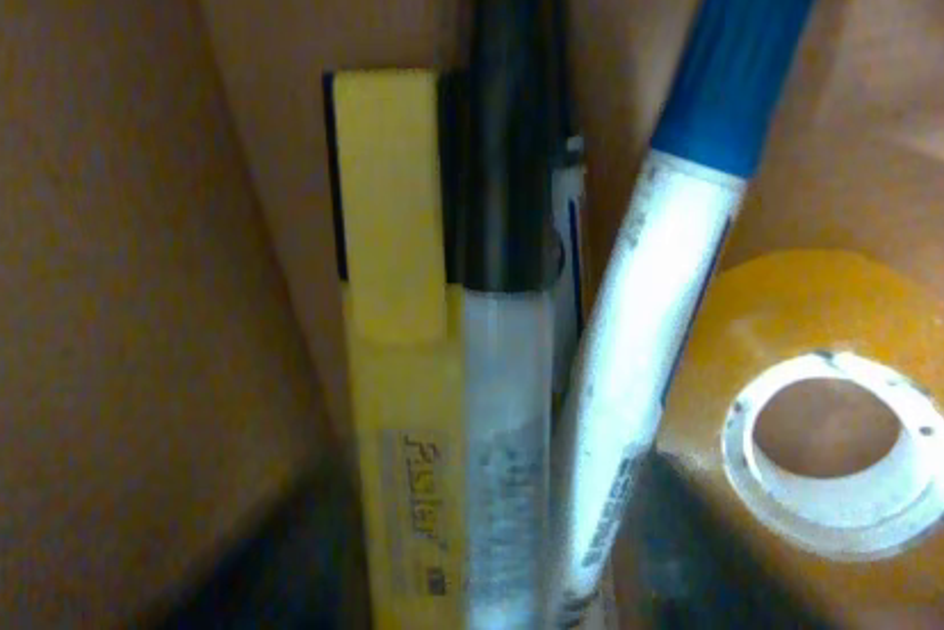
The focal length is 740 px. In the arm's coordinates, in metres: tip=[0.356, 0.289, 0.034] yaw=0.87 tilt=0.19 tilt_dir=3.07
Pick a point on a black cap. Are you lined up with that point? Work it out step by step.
Black cap: at (514, 97)
Going straight down, the gripper lands at: (526, 347)
Gap right in the image ~ 0.000 m
Gap up in the image ~ 0.047 m
Image right, in the arm's axes = (cos(yaw), sin(yaw)) = (cos(0.87), sin(0.87)) = (0.645, 0.764)
Image up, in the arm's axes = (-sin(yaw), cos(yaw)) = (-0.764, 0.645)
Move = gap right * image right + gap up * image up = 0.000 * (0.645, 0.764) + 0.047 * (-0.764, 0.645) = (-0.036, 0.030) m
New position = tip + move = (0.356, 0.289) + (-0.036, 0.030) = (0.320, 0.319) m
Distance to move = sqrt((-0.036)**2 + 0.030**2) = 0.047 m
Lined up (within 0.02 m)? 0.047 >= 0.02, so no
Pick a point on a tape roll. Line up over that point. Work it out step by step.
Tape roll: at (874, 537)
Going straight down, the gripper lands at: (526, 347)
Gap right in the image ~ 0.060 m
Gap up in the image ~ -0.024 m
Image right, in the arm's axes = (cos(yaw), sin(yaw)) = (cos(0.87), sin(0.87)) = (0.645, 0.764)
Image up, in the arm's axes = (-sin(yaw), cos(yaw)) = (-0.764, 0.645)
Move = gap right * image right + gap up * image up = 0.060 * (0.645, 0.764) + (-0.024) * (-0.764, 0.645) = (0.057, 0.030) m
New position = tip + move = (0.356, 0.289) + (0.057, 0.030) = (0.413, 0.319) m
Distance to move = sqrt(0.057**2 + 0.030**2) = 0.064 m
Lined up before moving (within 0.02 m)? 0.064 >= 0.02, so no
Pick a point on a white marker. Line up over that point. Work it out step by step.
White marker: at (705, 147)
Going straight down, the gripper lands at: (526, 347)
Gap right in the image ~ 0.026 m
Gap up in the image ~ 0.040 m
Image right, in the arm's axes = (cos(yaw), sin(yaw)) = (cos(0.87), sin(0.87)) = (0.645, 0.764)
Image up, in the arm's axes = (-sin(yaw), cos(yaw)) = (-0.764, 0.645)
Move = gap right * image right + gap up * image up = 0.026 * (0.645, 0.764) + 0.040 * (-0.764, 0.645) = (-0.014, 0.046) m
New position = tip + move = (0.356, 0.289) + (-0.014, 0.046) = (0.342, 0.335) m
Distance to move = sqrt((-0.014)**2 + 0.046**2) = 0.048 m
Lined up before moving (within 0.02 m)? 0.048 >= 0.02, so no
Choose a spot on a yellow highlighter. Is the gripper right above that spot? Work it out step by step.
Yellow highlighter: at (381, 103)
Going straight down, the gripper lands at: (526, 347)
Gap right in the image ~ -0.020 m
Gap up in the image ~ 0.045 m
Image right, in the arm's axes = (cos(yaw), sin(yaw)) = (cos(0.87), sin(0.87)) = (0.645, 0.764)
Image up, in the arm's axes = (-sin(yaw), cos(yaw)) = (-0.764, 0.645)
Move = gap right * image right + gap up * image up = -0.020 * (0.645, 0.764) + 0.045 * (-0.764, 0.645) = (-0.047, 0.014) m
New position = tip + move = (0.356, 0.289) + (-0.047, 0.014) = (0.309, 0.303) m
Distance to move = sqrt((-0.047)**2 + 0.014**2) = 0.049 m
Lined up (within 0.02 m)? 0.049 >= 0.02, so no
